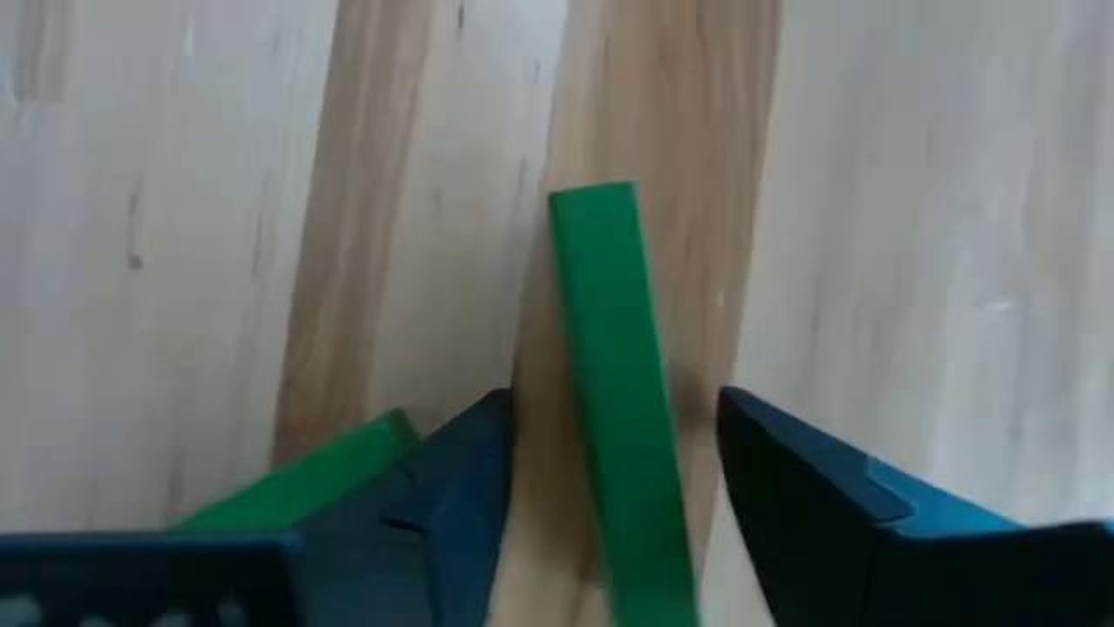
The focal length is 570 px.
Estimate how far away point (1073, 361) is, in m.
0.118
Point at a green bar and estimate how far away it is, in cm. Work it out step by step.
Position in the image: (608, 349)
Edges: (580, 415), (670, 402)
Size in pixels = sqrt((670 - 580)^2 + (415 - 402)^2) = 91 px
Real size ≈ 1.5 cm
Depth = focal length * real size / size in pixels = 570 * 1.5 / 91 = 9.4 cm
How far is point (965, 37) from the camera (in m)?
0.117
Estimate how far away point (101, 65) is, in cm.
10.6
